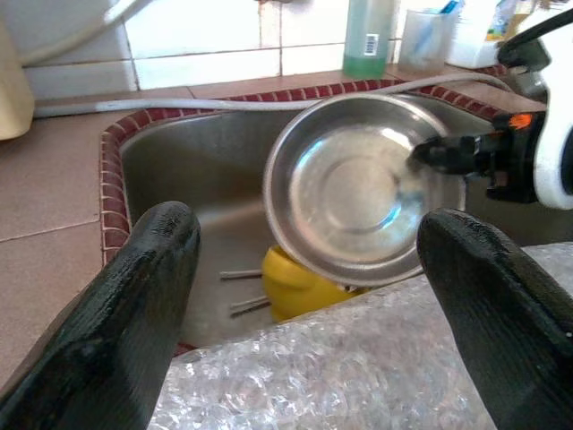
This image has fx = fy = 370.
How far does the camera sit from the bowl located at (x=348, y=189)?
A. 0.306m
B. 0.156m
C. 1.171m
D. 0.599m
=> A
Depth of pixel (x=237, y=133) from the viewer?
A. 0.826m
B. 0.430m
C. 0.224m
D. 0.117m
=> B
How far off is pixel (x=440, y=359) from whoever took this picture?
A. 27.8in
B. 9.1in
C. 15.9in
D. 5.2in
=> D
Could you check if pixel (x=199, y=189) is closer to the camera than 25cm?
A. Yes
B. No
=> B
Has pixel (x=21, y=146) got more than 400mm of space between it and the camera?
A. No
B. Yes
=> A
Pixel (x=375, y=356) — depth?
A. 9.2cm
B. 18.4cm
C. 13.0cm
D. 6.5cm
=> C
